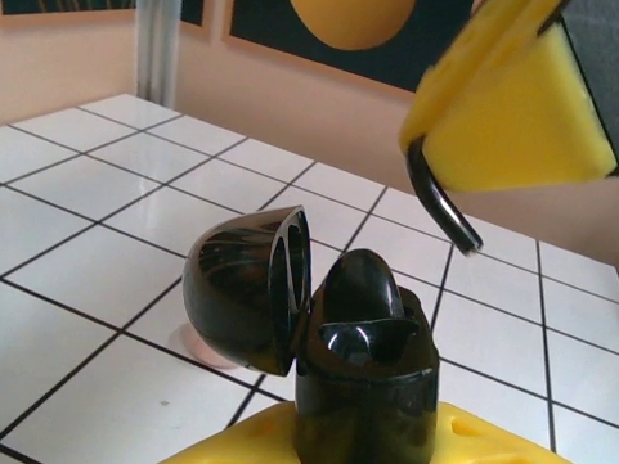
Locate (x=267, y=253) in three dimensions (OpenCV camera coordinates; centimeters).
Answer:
(-0.6, 0.3, 7.3)

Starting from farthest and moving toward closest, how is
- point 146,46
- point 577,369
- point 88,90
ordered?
point 146,46, point 88,90, point 577,369

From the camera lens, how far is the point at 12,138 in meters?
0.558

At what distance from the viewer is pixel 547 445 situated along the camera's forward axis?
331mm

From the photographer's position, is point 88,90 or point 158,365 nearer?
point 158,365

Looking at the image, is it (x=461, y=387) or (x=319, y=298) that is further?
(x=461, y=387)

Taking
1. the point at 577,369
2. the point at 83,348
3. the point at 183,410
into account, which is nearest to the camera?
the point at 183,410

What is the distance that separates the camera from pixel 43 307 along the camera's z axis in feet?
1.165

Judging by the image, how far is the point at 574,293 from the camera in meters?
0.520

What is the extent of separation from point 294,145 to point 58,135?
30.7 centimetres

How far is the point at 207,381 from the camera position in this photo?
32.7 centimetres

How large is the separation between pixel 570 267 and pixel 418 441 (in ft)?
1.908

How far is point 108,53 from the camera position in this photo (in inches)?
27.44

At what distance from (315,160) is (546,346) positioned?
432mm

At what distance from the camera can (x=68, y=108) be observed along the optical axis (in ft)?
2.167

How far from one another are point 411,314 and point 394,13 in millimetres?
632

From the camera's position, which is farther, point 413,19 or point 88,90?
point 88,90

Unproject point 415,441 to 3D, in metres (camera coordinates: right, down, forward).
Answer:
(0.014, 0.027, 0.065)

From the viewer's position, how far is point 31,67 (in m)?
0.590

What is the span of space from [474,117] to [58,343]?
0.309 meters

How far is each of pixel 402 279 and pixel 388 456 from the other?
0.419 m

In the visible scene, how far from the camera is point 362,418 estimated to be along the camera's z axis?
2.45 inches

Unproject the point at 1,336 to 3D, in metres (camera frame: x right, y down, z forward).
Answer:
(-0.192, 0.065, 0.327)
